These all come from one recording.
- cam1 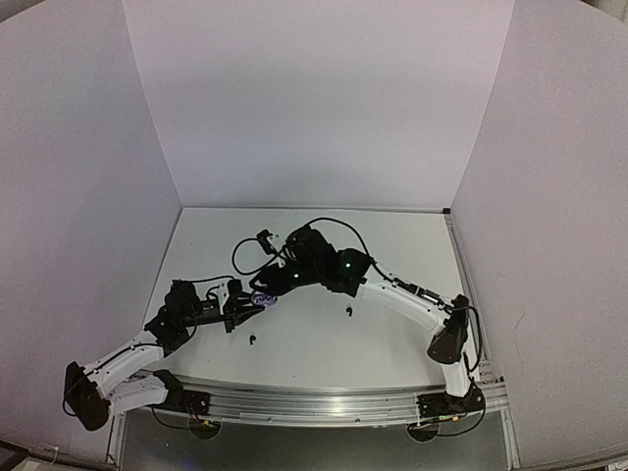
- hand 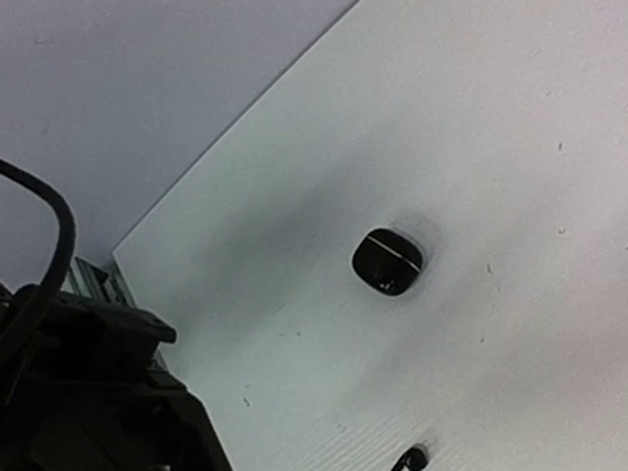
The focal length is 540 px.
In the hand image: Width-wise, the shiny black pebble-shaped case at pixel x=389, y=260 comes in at 50 mm.
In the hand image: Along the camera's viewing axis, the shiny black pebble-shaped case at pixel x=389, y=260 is 396 mm out.
